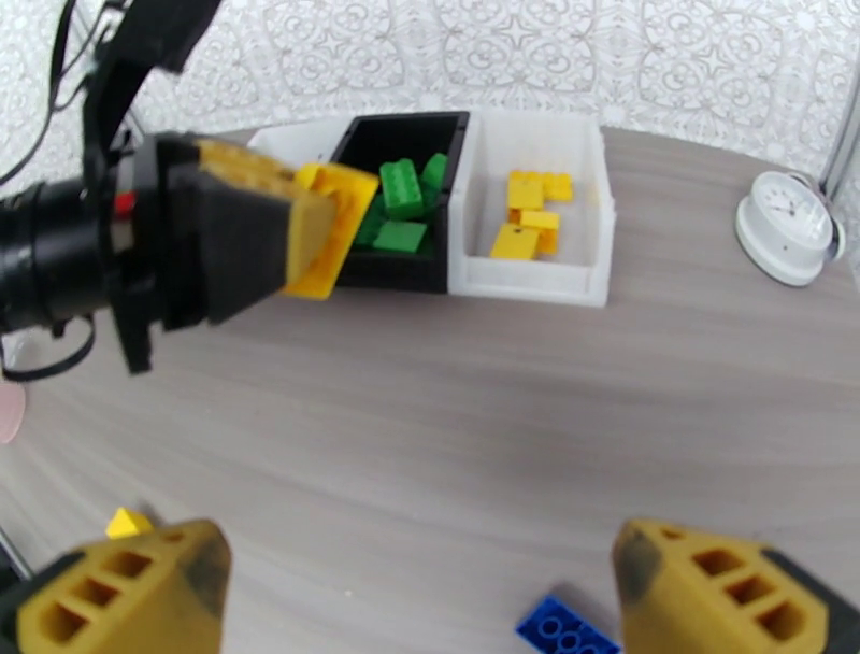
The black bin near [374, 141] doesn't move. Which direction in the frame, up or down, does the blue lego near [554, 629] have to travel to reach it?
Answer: up
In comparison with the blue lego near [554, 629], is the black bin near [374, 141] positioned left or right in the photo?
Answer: left
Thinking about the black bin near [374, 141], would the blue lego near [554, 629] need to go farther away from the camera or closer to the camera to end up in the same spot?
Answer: farther
